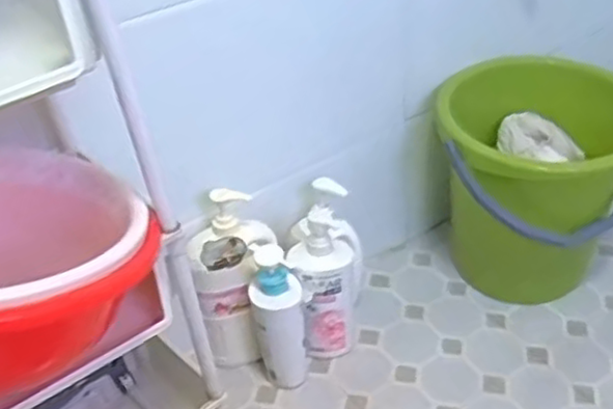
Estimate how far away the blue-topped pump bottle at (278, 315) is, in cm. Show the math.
Edge pixels: (268, 244), (294, 388)
Physical size ≈ 21.2 cm
Apparent size = √((294 − 268)² + (388 − 244)²) = 146 px
Focal length ≈ 710 px
Depth = focal length × physical size / apparent size = 710 × 21.2 / 146 = 103.1 cm
